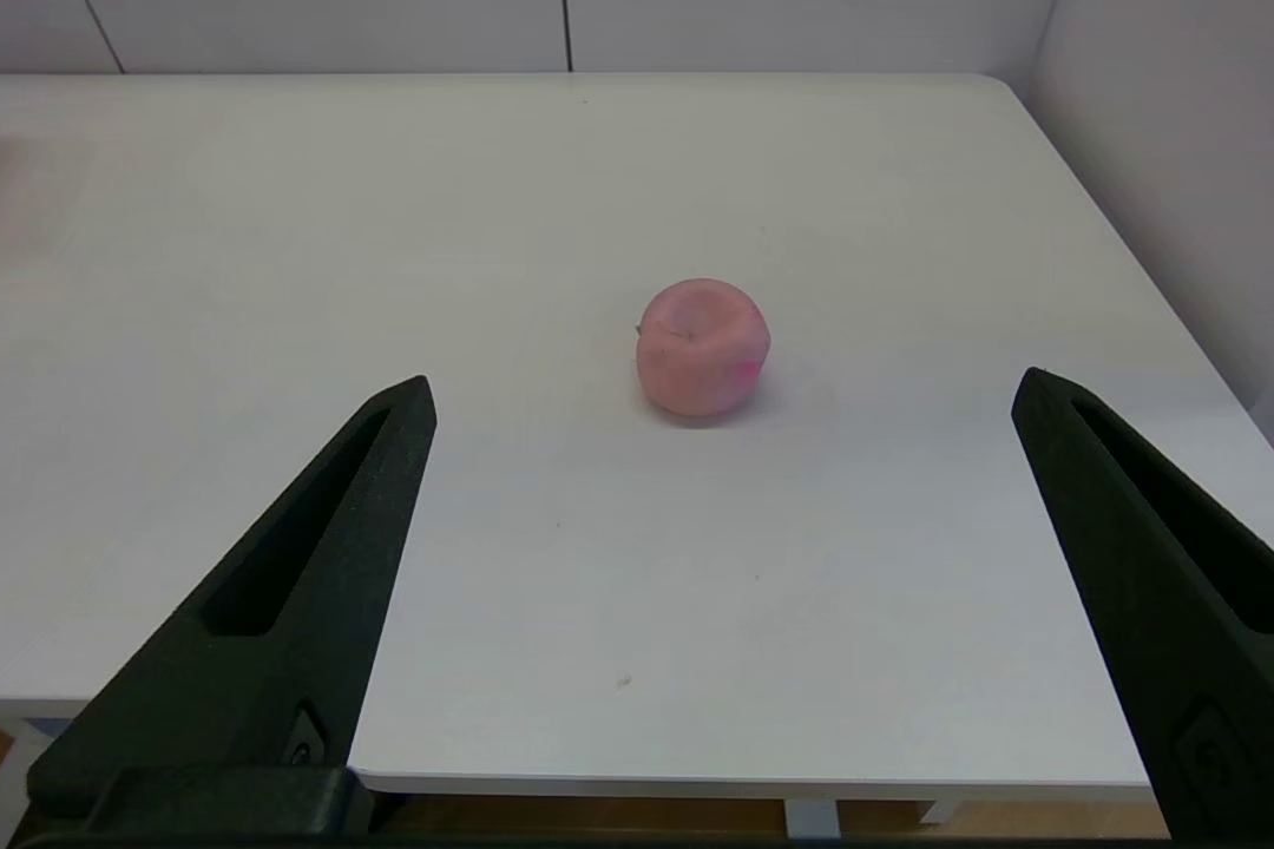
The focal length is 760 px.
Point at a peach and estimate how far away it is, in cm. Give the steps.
Position in the image: (706, 337)
Endpoints: (675, 413), (725, 283)
Size in pixels = sqrt((725 - 675)^2 + (413 - 283)^2) = 139 px
Physical size: about 6.1 cm
Depth = focal length * physical size / size in pixels = 760 * 6.1 / 139 = 33.4 cm
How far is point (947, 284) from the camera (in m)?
0.42
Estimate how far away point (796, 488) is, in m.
0.32
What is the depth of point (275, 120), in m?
0.59
